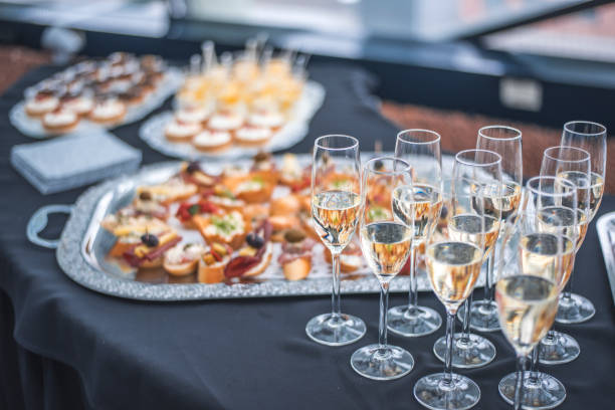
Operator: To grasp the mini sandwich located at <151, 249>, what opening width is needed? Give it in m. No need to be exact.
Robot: Around 0.04 m
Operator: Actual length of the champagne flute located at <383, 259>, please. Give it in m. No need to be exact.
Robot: Around 0.21 m
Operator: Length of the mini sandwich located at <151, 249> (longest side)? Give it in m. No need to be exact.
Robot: Around 0.07 m
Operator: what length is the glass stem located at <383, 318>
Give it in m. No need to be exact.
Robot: Around 0.07 m
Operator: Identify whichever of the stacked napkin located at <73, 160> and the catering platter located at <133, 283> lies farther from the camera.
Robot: The stacked napkin
